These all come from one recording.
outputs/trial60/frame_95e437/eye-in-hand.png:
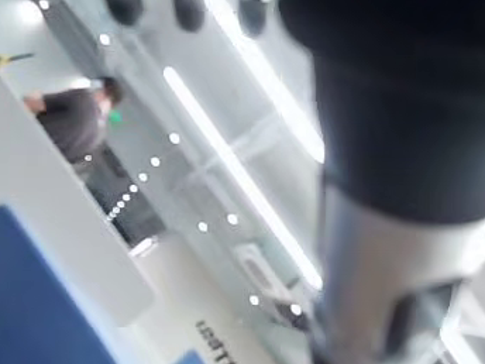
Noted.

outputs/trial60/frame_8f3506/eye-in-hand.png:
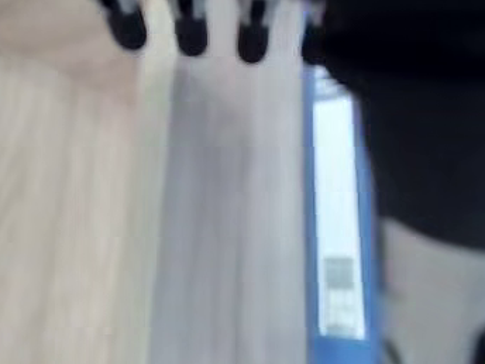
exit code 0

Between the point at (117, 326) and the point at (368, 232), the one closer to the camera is the point at (117, 326).
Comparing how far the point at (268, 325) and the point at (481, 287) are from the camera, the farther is the point at (268, 325).
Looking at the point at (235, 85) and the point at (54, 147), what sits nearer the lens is the point at (235, 85).
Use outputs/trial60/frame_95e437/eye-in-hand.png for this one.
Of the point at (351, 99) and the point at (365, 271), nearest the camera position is the point at (351, 99).
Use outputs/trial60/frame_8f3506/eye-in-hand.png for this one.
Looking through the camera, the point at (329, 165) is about 254 mm away.
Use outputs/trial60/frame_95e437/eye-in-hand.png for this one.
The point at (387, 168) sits 66 mm from the camera.
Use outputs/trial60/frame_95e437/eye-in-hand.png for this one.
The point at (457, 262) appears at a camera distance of 77 mm.
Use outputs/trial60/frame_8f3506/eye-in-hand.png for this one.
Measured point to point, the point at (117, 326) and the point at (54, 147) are 455 mm apart.
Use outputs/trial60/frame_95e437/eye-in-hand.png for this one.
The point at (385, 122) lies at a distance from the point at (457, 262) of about 32 mm.
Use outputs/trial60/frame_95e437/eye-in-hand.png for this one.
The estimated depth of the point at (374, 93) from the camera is 60 mm.
